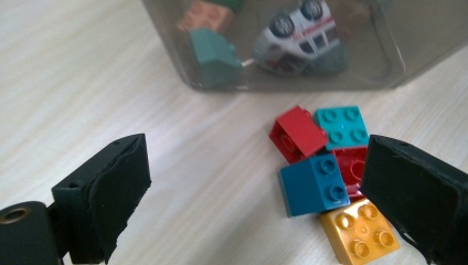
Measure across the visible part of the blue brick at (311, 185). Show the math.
Real size: about 3.1 cm
Opposite edges: (305, 160), (319, 211)
Size in pixels = sqrt((319 - 305)^2 + (211 - 160)^2) = 53 px
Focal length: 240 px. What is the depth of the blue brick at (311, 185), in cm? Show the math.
Depth = focal length * real size / size in pixels = 240 * 3.1 / 53 = 14.0 cm
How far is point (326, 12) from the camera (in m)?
0.17
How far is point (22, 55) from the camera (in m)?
0.21
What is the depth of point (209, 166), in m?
0.18
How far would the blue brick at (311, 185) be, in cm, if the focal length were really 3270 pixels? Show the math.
Depth = focal length * real size / size in pixels = 3270 * 3.1 / 53 = 191.3 cm
